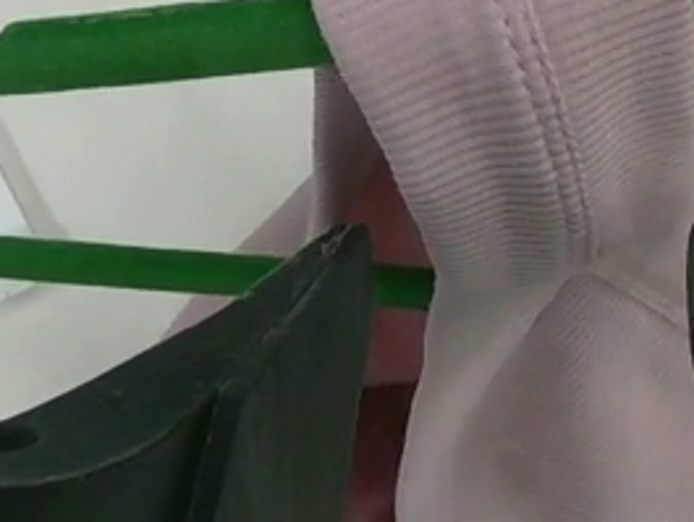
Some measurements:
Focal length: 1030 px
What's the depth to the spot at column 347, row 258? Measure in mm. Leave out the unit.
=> 134
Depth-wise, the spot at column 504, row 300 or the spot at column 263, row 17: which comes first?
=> spot at column 263, row 17
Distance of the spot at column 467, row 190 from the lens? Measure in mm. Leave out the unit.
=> 131
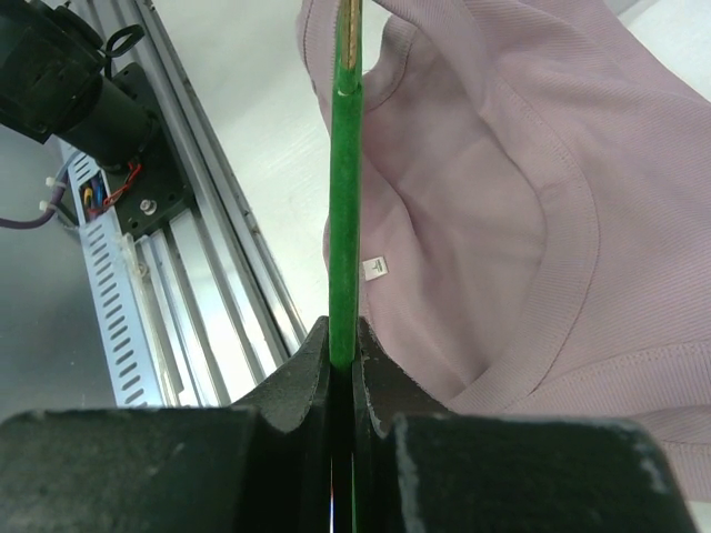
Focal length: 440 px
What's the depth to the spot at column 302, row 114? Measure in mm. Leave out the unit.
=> 347
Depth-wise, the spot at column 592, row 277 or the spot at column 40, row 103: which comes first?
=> spot at column 592, row 277
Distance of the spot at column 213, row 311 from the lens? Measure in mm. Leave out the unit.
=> 315
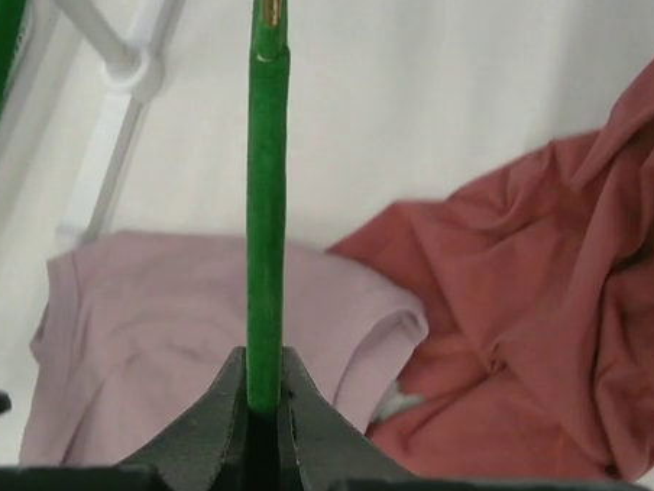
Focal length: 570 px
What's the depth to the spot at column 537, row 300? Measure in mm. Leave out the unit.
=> 391
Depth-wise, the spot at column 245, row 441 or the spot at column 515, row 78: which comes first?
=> spot at column 245, row 441
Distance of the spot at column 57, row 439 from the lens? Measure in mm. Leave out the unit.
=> 446
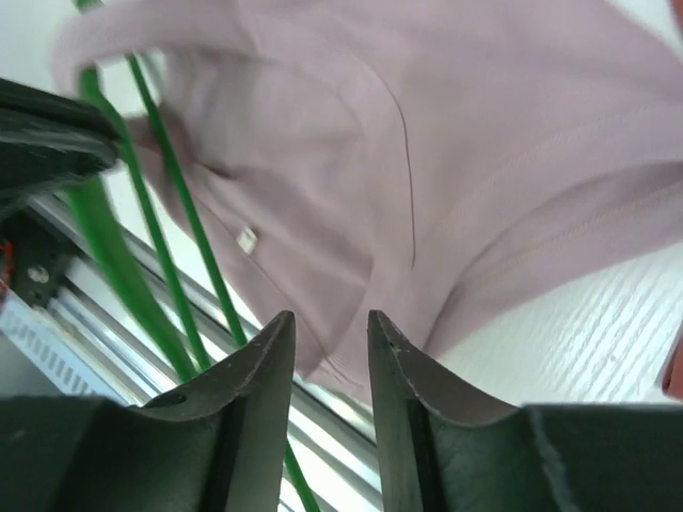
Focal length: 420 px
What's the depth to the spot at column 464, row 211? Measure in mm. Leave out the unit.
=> 196
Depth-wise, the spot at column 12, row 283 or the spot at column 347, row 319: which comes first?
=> spot at column 347, row 319
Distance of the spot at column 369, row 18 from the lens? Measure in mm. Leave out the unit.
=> 209
